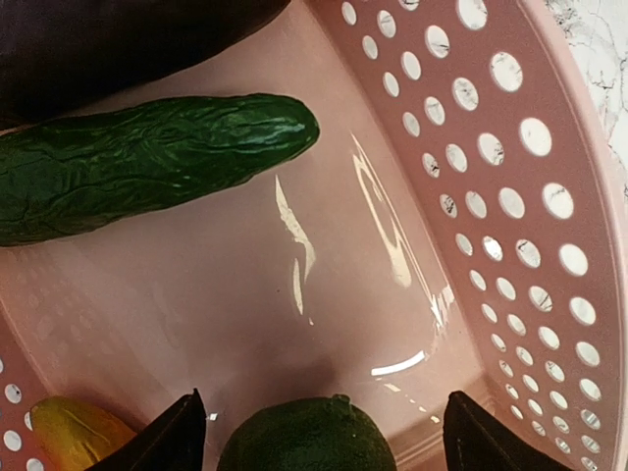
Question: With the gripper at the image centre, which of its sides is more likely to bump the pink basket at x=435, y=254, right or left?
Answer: Right.

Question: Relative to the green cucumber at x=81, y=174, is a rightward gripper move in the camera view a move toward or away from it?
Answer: Away from.

